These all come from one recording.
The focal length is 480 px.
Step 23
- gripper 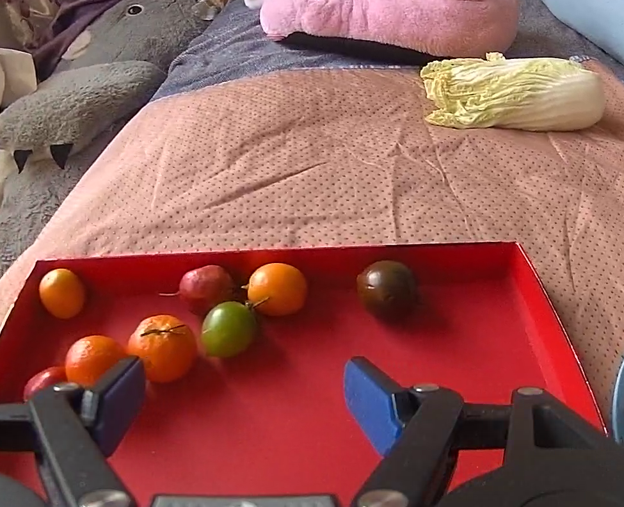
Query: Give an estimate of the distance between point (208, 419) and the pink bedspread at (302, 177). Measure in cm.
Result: 22.8 cm
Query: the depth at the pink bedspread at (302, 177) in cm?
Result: 40.2 cm
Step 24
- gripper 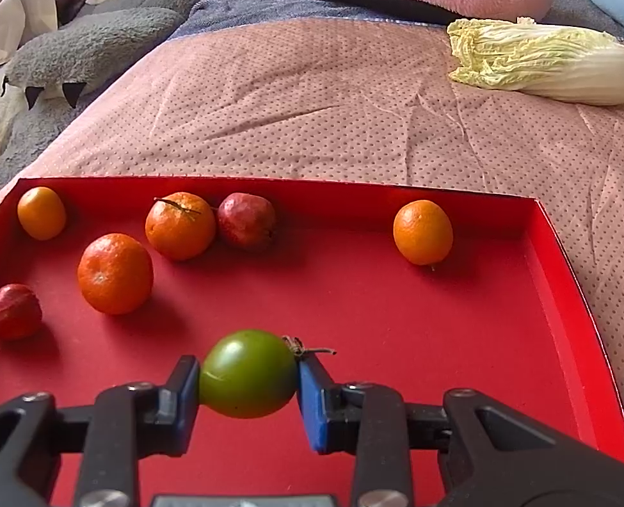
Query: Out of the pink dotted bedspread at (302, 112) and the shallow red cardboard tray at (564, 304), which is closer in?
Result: the shallow red cardboard tray
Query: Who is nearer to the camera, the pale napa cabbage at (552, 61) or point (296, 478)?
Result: point (296, 478)
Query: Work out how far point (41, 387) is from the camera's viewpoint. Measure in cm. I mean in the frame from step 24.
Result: 19.7 cm
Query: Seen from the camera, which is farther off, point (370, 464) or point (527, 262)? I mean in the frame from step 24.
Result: point (527, 262)
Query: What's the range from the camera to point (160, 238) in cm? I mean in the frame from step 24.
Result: 24.8 cm
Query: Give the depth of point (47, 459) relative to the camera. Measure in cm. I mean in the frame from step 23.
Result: 6.8 cm
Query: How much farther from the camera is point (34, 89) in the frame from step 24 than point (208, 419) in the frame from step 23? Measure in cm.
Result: 43.1 cm
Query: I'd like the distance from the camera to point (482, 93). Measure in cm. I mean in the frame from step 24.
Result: 40.2 cm
